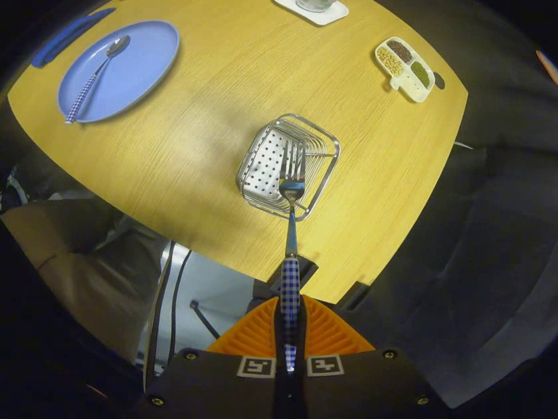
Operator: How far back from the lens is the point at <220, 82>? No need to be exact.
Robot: 9 inches
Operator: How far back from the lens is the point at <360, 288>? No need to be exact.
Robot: 14 inches
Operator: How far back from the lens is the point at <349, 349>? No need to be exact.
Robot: 3 inches
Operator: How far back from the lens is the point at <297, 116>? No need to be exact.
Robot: 11 inches
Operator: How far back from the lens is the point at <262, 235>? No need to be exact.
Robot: 12 inches
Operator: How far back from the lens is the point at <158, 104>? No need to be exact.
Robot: 9 inches
